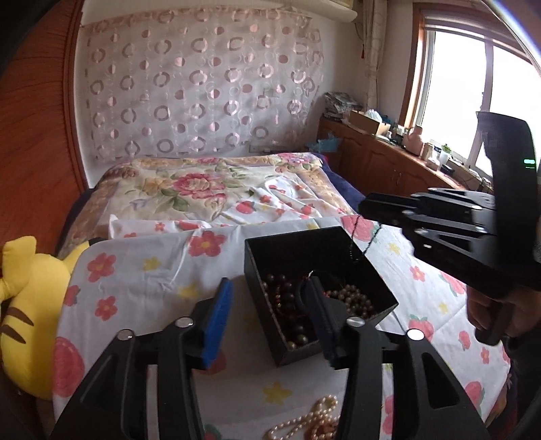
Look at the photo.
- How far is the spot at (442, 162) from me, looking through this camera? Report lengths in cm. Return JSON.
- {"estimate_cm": 112.3}
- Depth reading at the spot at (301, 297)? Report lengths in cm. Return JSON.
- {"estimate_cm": 22.2}
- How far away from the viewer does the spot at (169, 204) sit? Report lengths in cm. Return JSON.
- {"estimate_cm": 80.2}
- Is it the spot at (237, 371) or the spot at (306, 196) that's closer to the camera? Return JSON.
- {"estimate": "spot at (237, 371)"}
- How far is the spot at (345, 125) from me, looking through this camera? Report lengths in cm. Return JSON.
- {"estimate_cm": 170.0}
